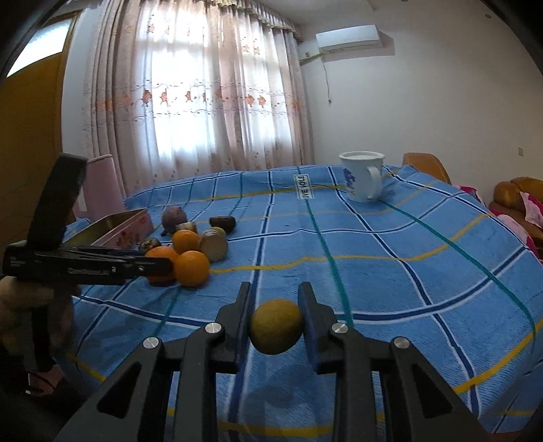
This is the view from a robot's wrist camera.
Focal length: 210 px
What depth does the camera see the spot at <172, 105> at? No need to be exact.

Approximately 112 centimeters

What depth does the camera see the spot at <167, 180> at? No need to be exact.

Approximately 123 centimeters

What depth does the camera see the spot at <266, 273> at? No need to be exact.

Approximately 20 centimeters

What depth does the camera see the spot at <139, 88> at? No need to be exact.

Approximately 88 centimeters

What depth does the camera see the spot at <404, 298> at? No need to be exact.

Approximately 15 centimeters

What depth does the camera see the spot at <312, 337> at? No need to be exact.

Approximately 7 centimeters

